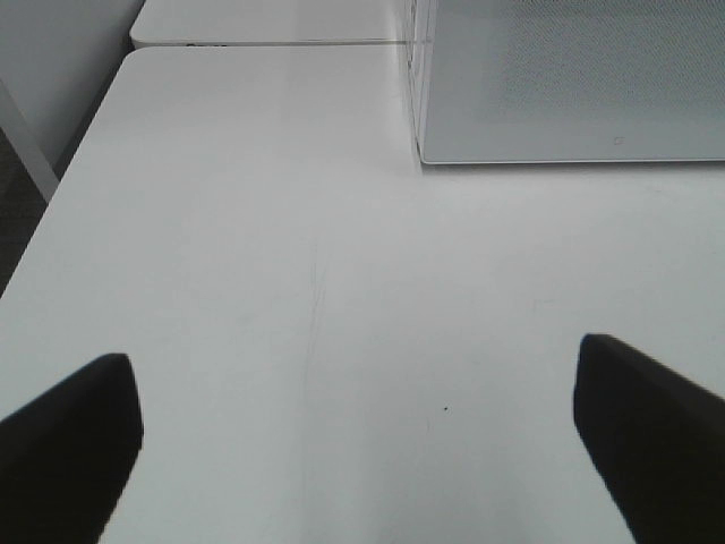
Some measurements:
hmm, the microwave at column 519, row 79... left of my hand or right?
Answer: Right
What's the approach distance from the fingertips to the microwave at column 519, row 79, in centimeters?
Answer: Approx. 37.5 cm
